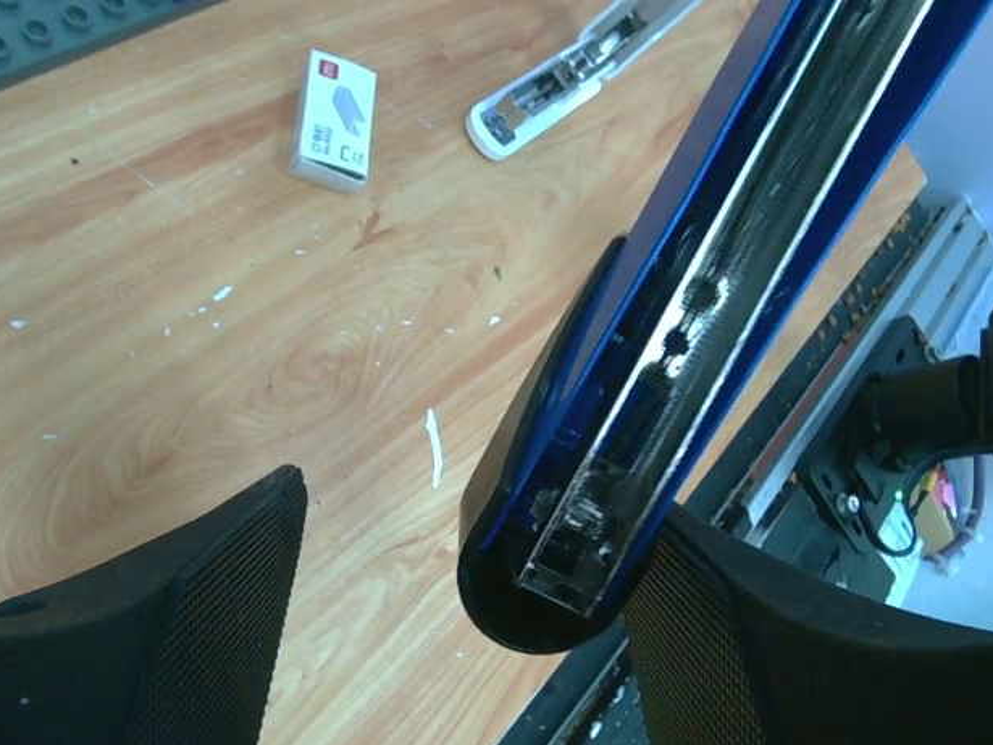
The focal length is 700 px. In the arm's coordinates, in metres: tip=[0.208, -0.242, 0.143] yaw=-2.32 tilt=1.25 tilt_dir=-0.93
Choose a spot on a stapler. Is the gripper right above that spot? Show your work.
Stapler: at (835, 65)
Where the gripper would land: (453, 481)
Offset right in the image ≈ 0.006 m
Offset up in the image ≈ 0.039 m
Image right, in the arm's axes = (cos(yaw), sin(yaw)) = (cos(-2.32), sin(-2.32)) = (-0.681, -0.732)
Image up, in the arm's axes = (-sin(yaw), cos(yaw)) = (0.732, -0.681)
Move = offset right * image right + offset up * image up = 0.006 * (-0.681, -0.732) + 0.039 * (0.732, -0.681) = (0.024, -0.031) m
Target = tip + move = (0.208, -0.242) + (0.024, -0.031) = (0.232, -0.273) m
Distance to move = sqrt(0.024^2 + (-0.031)^2) = 0.039 m
Lined up (within 0.02 m)? 0.039 >= 0.02, so no
